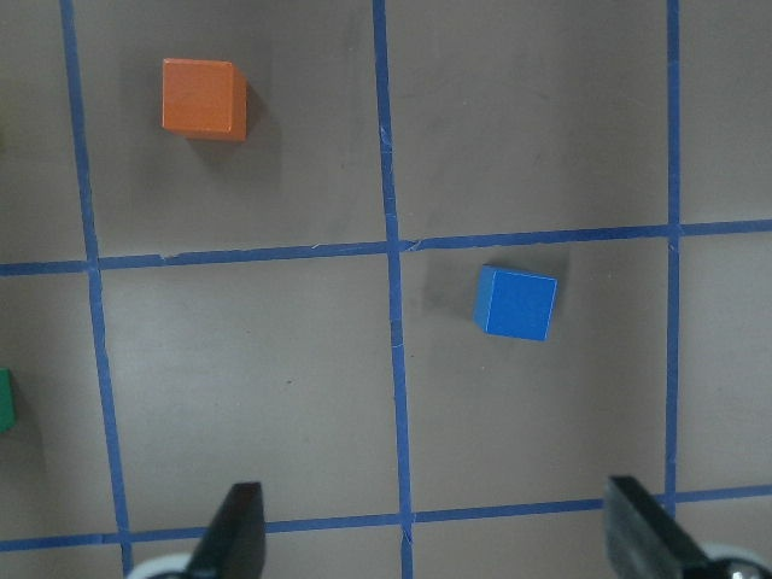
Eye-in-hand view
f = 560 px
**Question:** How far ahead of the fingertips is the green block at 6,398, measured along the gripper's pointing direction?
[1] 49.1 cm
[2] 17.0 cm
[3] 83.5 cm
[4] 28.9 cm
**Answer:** 4

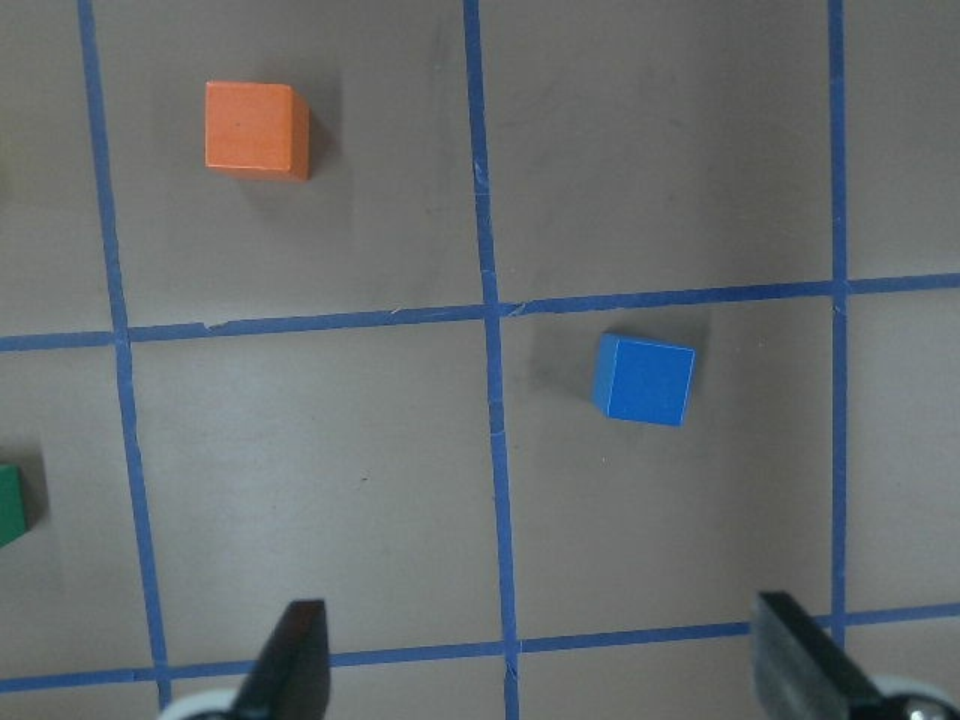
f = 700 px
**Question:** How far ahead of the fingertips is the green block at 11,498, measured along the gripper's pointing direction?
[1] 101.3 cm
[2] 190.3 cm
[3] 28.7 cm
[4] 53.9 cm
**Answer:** 3

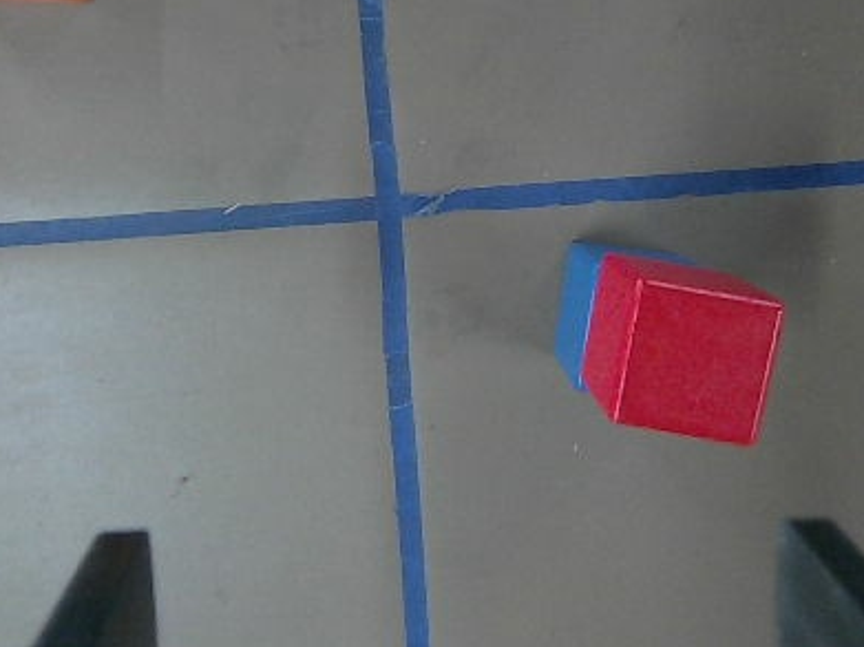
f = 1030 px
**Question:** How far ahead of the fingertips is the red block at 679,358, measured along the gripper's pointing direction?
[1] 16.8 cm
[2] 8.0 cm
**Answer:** 1

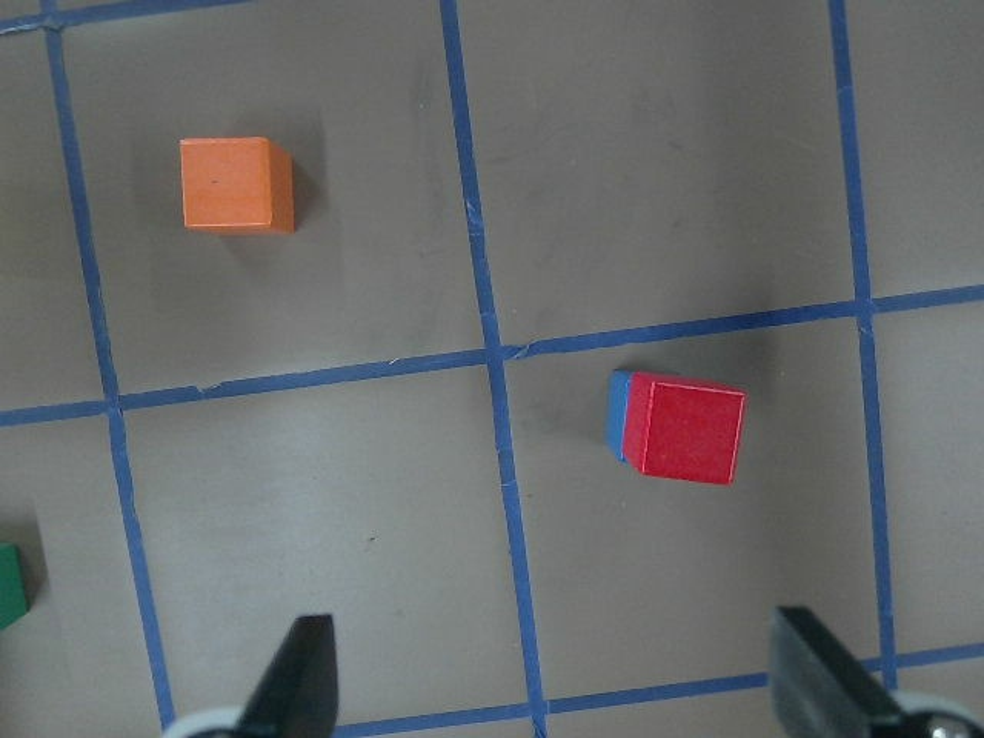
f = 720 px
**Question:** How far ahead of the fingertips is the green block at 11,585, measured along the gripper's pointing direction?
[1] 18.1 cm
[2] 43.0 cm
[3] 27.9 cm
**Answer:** 3

